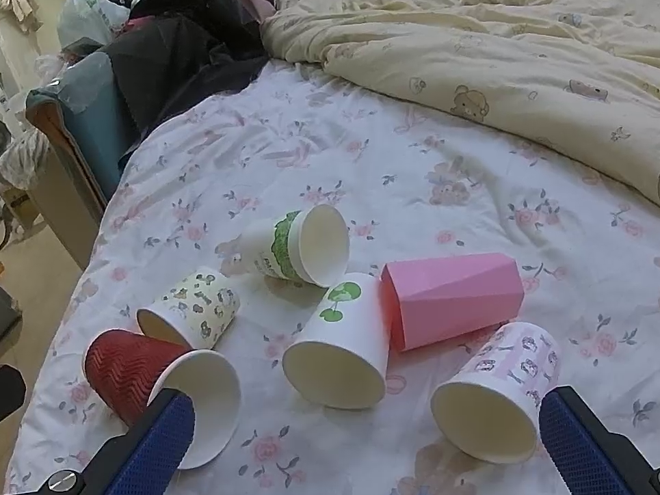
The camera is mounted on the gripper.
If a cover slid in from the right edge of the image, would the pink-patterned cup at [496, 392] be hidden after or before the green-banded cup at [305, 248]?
before
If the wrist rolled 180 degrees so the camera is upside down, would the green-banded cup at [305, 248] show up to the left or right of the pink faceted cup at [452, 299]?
right
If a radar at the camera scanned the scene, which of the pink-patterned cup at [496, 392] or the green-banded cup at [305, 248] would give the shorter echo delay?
the pink-patterned cup
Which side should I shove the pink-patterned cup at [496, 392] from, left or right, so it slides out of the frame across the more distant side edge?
right
